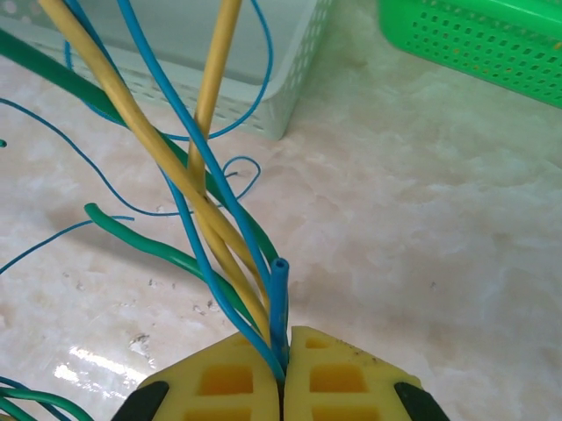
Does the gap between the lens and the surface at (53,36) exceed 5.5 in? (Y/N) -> Y
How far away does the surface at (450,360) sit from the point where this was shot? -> Approximately 8.7 in
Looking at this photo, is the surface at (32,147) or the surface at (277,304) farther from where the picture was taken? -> The surface at (32,147)
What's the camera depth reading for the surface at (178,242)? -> Approximately 10.0 in
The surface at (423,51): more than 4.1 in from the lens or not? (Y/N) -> Y
